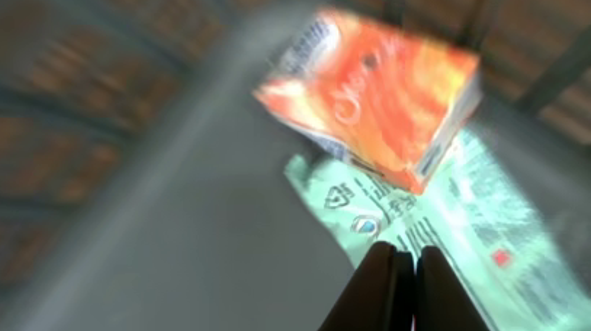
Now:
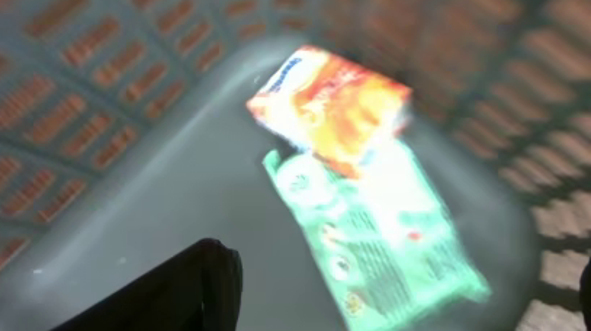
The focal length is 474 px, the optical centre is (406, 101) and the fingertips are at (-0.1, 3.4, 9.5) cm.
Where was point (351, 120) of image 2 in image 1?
[403, 110]
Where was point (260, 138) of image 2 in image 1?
[279, 139]
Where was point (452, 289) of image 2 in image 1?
[564, 330]
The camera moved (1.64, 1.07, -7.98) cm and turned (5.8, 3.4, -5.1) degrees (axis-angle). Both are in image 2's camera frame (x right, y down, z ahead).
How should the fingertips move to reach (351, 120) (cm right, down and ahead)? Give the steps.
In image 1: (403, 110)
Lens distortion: small
Corrected for the turn = (403, 110) rotated by (-5.8, -3.4, 5.1) degrees = (372, 157)
Shift in y = 157 - 120 = 37 px
Pixels from centre = 157 - 101 = 56 px
Depth = (focal length × move down - pixels from centre × move ahead) / shift = (474 × 1.07 - 56 × (-7.98)) / 37 = (507.18 - (-446.88)) / 37 = 954.06 / 37 = 25.8 cm
Right of the camera = (x - centre x) × depth / focal length = (351 - 406) × 25.8 / 474 = -3.0 cm
Down from the camera = (y - centre y) × depth / focal length = (120 - 101) × 25.8 / 474 = 1.0 cm
Offset = (right, down, depth) - fingertips = (-3.0, 1.0, 25.8) - (-0.1, 3.4, 9.5) = (-2.9, -2.4, 16.3) cm
Between the fingers? no
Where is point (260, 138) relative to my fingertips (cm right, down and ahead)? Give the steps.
In image 1: (279, 139)
Lens distortion: small
Corrected for the turn = (279, 139) rotated by (-5.8, -3.4, 5.1) degrees = (241, 176)
Shift in y = 176 - 138 = 38 px
Pixels from centre = 176 - 101 = 75 px
Depth = (focal length × move down - pixels from centre × move ahead) / shift = (474 × 1.07 - 75 × (-7.98)) / 38 = (507.18 - (-598.5)) / 38 = 1105.68 / 38 = 29.1 cm
Right of the camera = (x - centre x) × depth / focal length = (260 - 406) × 29.1 / 474 = -9.0 cm
Down from the camera = (y - centre y) × depth / focal length = (138 - 101) × 29.1 / 474 = 2.3 cm
Offset = (right, down, depth) - fingertips = (-9.0, 2.3, 29.1) - (-0.1, 3.4, 9.5) = (-8.9, -1.1, 19.6) cm
Between the fingers? no
